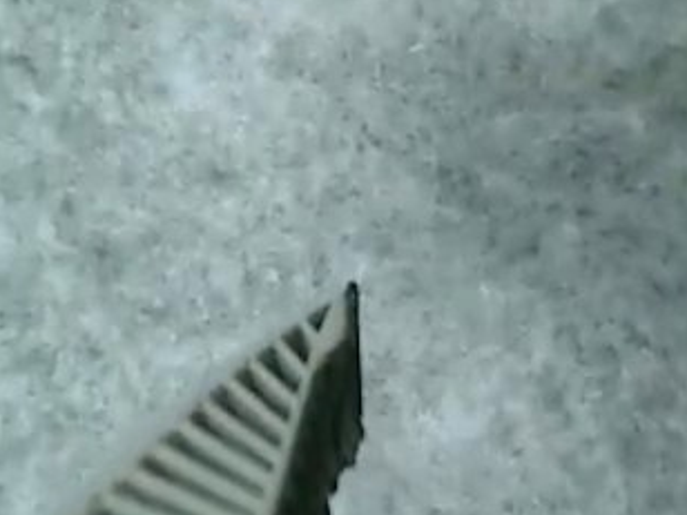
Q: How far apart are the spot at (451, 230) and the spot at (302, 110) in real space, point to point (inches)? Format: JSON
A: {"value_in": 1.2}
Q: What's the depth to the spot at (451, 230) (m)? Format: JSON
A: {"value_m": 0.154}
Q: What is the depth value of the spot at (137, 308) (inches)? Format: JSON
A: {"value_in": 6.5}
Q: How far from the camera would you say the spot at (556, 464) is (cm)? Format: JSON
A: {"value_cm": 15.8}
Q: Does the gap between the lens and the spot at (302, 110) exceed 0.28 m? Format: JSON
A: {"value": false}
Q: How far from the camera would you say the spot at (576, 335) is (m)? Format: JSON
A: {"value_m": 0.153}
